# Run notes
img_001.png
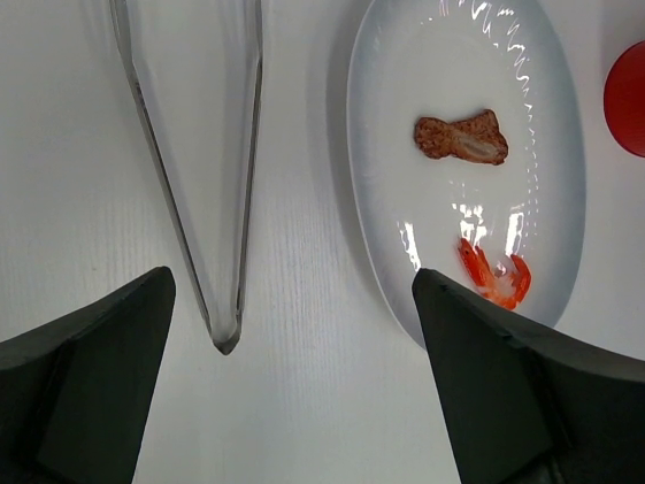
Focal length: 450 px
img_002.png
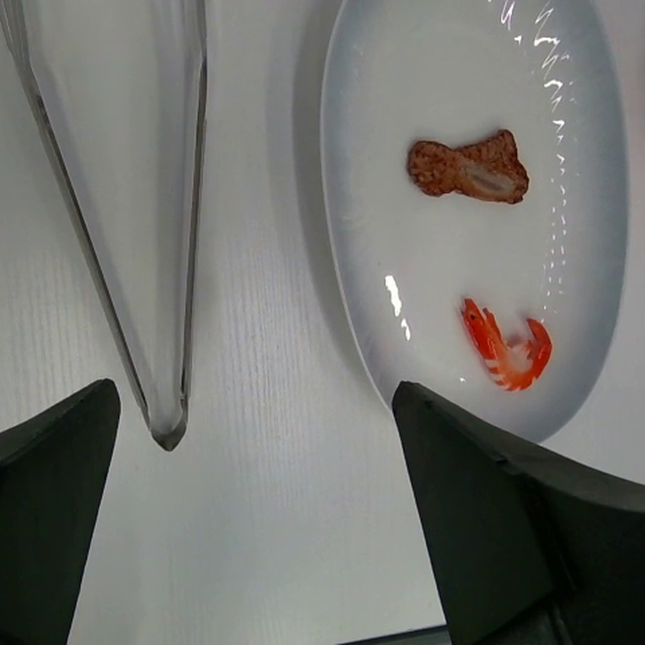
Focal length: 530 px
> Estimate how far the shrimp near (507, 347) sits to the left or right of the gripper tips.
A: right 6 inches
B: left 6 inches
A
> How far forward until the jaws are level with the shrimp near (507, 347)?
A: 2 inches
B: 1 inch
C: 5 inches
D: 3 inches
C
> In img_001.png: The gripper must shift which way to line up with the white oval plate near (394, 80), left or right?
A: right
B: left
A
